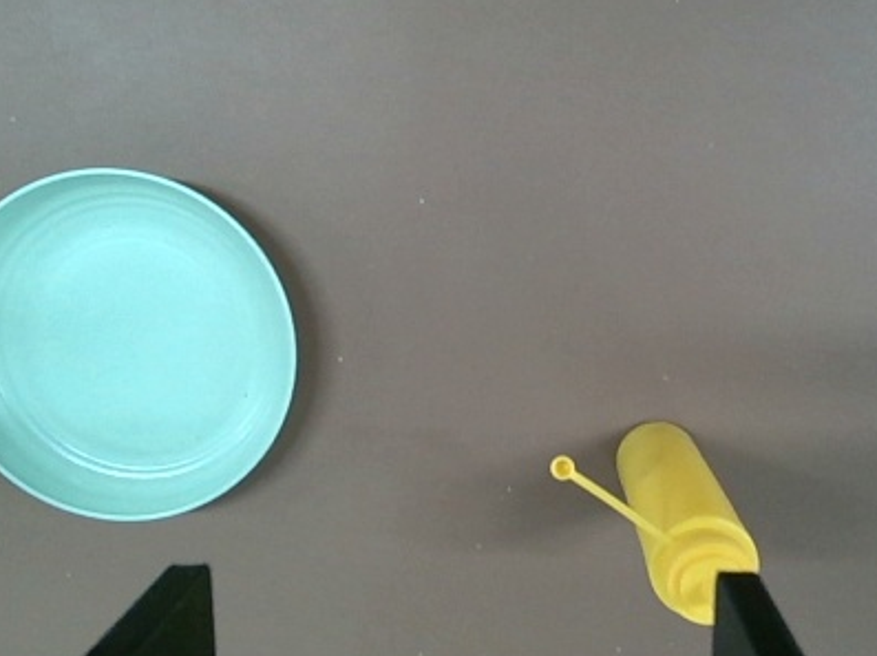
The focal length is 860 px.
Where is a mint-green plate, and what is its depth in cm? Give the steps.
Location: (115, 330)
Endpoints: (115, 171), (115, 517)
Size in the image = 517 - 171 = 346 px
Actual size ≈ 19.6 cm
Depth = focal length * actual size / size in the image = 860 * 19.6 / 346 = 48.7 cm
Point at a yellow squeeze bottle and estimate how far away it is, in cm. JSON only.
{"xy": [681, 511], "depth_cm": 37.0}
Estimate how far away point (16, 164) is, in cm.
47.9
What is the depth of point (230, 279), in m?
0.479
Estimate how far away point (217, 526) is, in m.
0.509
